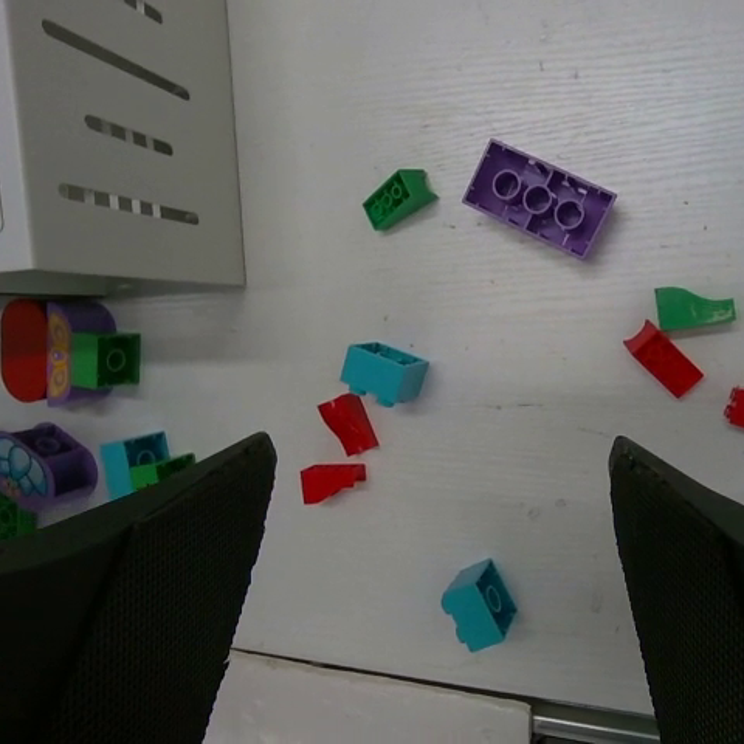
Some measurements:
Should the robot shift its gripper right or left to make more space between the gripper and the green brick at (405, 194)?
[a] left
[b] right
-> [b] right
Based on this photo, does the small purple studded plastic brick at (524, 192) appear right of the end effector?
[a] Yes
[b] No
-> [a] Yes
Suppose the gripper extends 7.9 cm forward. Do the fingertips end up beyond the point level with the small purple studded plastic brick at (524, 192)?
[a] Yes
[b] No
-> [b] No
